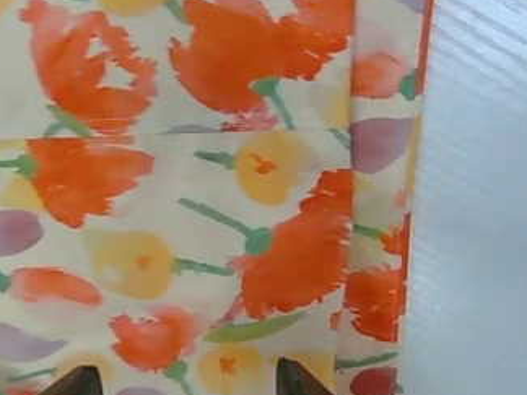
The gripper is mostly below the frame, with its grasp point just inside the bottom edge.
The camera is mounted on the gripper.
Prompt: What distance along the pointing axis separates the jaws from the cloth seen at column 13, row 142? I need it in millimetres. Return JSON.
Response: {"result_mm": 90}

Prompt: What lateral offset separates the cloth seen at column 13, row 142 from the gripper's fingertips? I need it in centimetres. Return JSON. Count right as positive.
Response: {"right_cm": -6.0}

